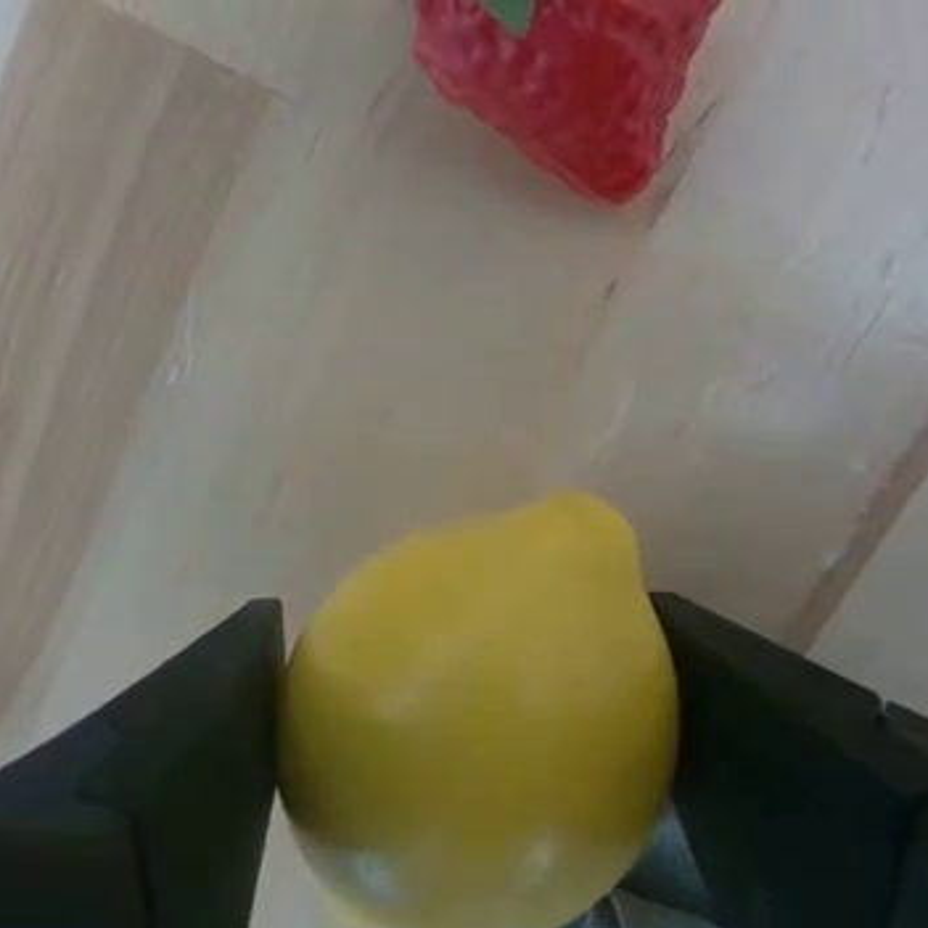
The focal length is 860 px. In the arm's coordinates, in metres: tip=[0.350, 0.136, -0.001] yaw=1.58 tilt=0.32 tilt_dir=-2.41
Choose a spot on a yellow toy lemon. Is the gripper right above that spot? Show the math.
Yellow toy lemon: at (487, 715)
Spot straight below the gripper: (464, 624)
Error right in the picture ≈ 0.006 m
Error up in the picture ≈ -0.001 m
Picture right, in the arm's axes = (cos(yaw), sin(yaw)) = (cos(1.58), sin(1.58)) = (-0.009, 1.000)
Picture up, in the arm's axes = (-sin(yaw), cos(yaw)) = (-1.000, -0.009)
Move = error right × picture right + error up × picture up = 0.006 × (-0.009, 1.000) + (-0.001) × (-1.000, -0.009) = (0.001, 0.006) m
Goal = tip + move = (0.350, 0.136) + (0.001, 0.006) = (0.351, 0.142) m
Distance to move = √(0.001² + 0.006²) = 0.006 m
Lined up (within 0.02 m)? 0.006 < 0.02, so yes
